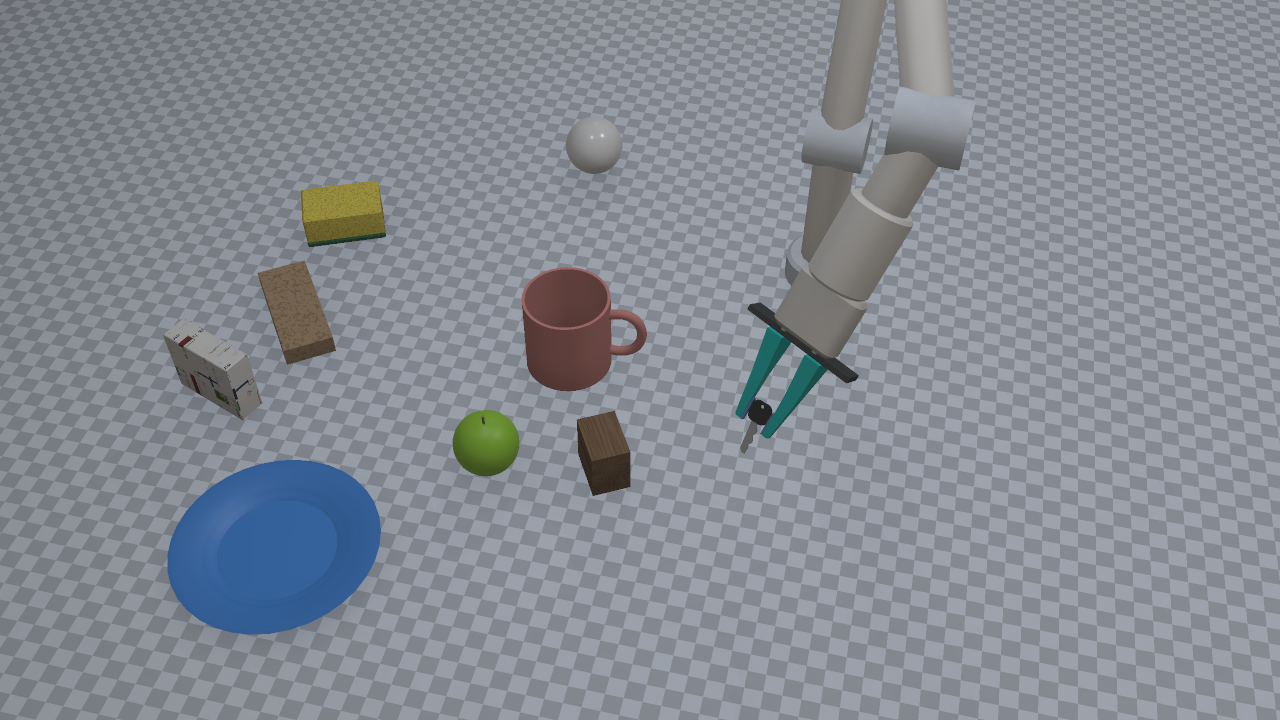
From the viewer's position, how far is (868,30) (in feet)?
4.004

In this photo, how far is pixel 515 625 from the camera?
44.46 inches

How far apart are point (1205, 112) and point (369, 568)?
3.868 ft

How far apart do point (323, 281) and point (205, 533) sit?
0.344m

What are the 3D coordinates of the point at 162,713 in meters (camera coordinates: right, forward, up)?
(-0.394, 1.071, -0.292)

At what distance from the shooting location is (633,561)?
117.5 cm

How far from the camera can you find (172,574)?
3.760 feet

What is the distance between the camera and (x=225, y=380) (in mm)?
1244

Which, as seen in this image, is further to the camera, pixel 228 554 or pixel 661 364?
pixel 661 364

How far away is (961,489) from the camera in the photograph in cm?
123.2

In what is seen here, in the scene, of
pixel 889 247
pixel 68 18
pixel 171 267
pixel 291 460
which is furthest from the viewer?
pixel 68 18

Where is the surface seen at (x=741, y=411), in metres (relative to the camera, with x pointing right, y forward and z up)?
(0.089, 1.138, -0.045)

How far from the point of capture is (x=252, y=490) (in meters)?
1.213

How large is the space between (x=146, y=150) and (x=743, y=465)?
0.846 m

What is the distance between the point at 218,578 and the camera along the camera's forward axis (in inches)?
45.43

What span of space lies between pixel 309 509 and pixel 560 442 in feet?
0.804

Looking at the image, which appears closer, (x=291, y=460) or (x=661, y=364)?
(x=291, y=460)
